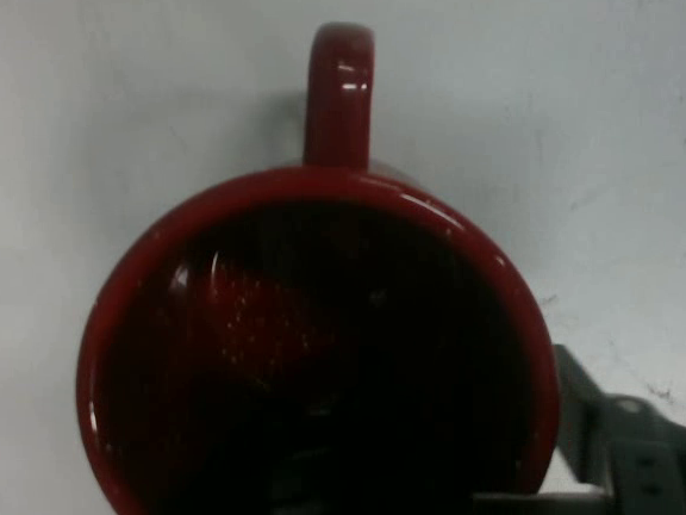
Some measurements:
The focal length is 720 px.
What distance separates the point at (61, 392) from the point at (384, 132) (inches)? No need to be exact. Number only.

5

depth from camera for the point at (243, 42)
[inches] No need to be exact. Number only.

8

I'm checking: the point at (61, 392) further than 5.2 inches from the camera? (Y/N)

Y.

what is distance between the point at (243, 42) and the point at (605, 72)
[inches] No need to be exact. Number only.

4

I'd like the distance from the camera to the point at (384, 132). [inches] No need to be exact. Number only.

8

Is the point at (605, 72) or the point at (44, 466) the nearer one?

point at (605, 72)

